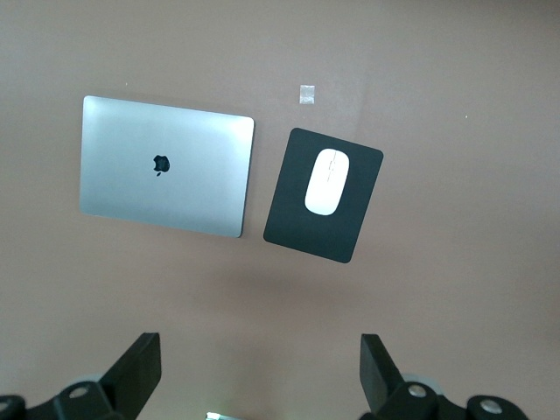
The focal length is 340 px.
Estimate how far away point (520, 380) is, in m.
0.620
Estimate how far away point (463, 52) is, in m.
0.536
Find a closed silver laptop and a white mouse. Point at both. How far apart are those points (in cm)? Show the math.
Closed silver laptop: at (166, 166), depth ≈ 58.7 cm
White mouse: at (325, 180), depth ≈ 58.5 cm
Difference in the image plane ≈ 27.7 cm
Depth difference = 58.7 - 58.5 = 0.2 cm
Distance = sqrt(difference in the image plane^2 + depth difference^2) = sqrt(27.7^2 + 0.2^2) = 27.7 cm
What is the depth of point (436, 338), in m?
0.619
